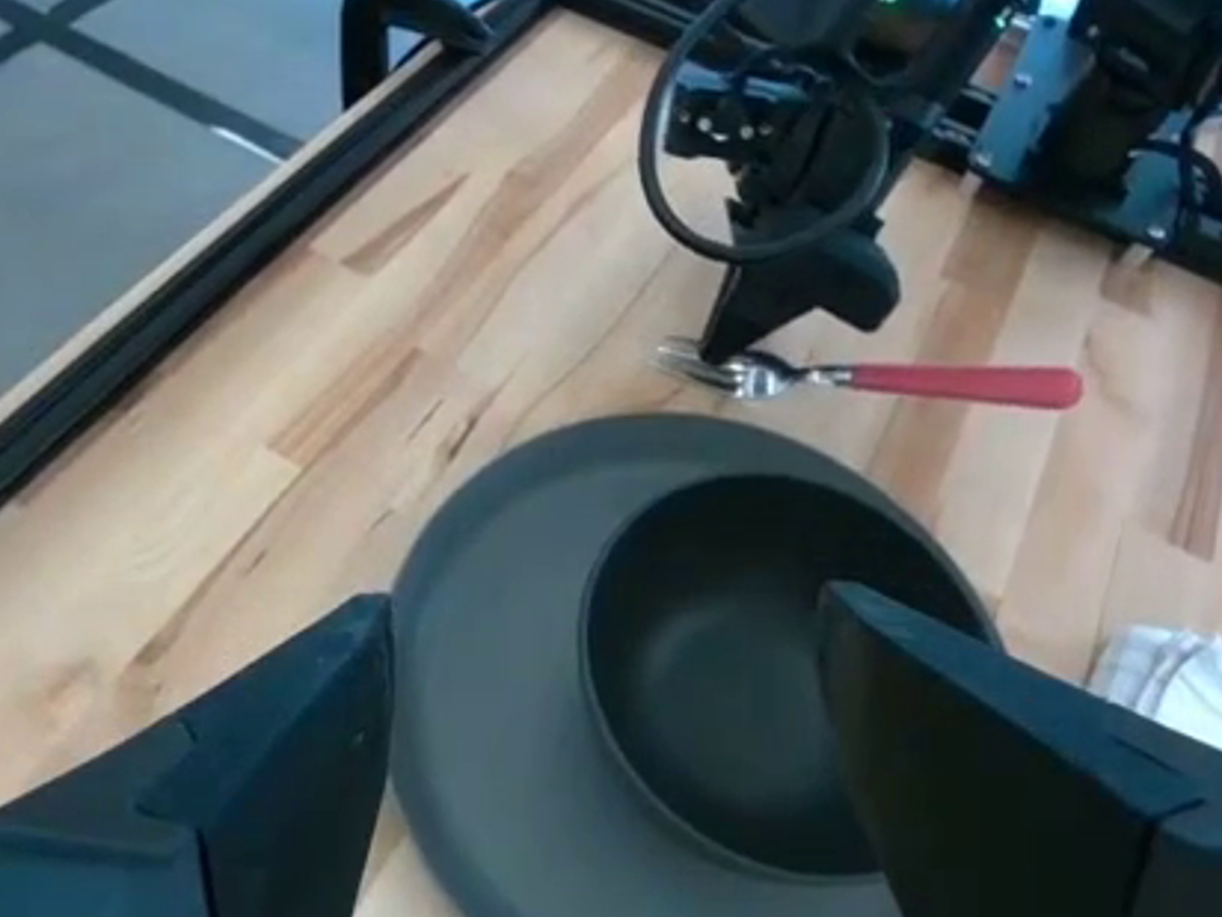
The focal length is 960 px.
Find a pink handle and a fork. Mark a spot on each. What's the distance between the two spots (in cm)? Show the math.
Pink handle: at (1042, 390), depth ≈ 51.4 cm
Fork: at (751, 378), depth ≈ 50.0 cm
Gap across the image ≈ 16.1 cm
Depth gap = 51.4 − 50.0 = 1.4 cm
Straight-line distance = √(gap across the image² + depth gap²) = √(16.1² + 1.4²) = 16.2 cm
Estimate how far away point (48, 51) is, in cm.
199.9
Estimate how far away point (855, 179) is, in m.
0.417
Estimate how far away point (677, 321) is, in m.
0.524
